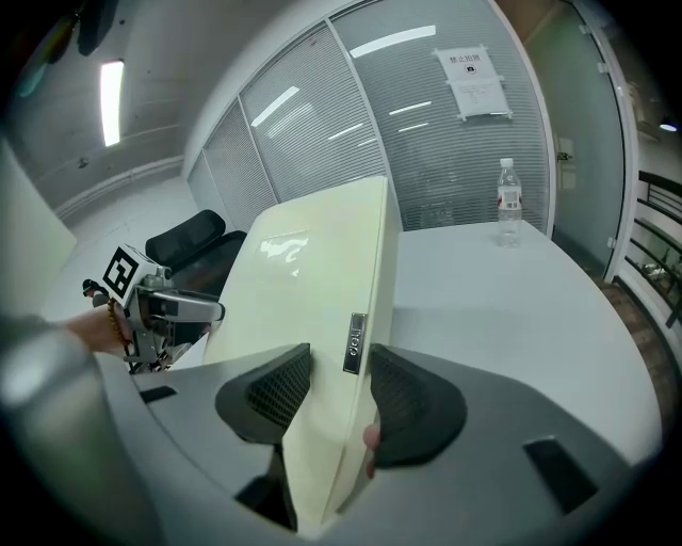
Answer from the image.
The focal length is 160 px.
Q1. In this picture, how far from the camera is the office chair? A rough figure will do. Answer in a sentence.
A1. The office chair sits about 52 centimetres away.

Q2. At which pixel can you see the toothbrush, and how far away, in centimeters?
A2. I'd need a view that shows the toothbrush, and this one doesn't.

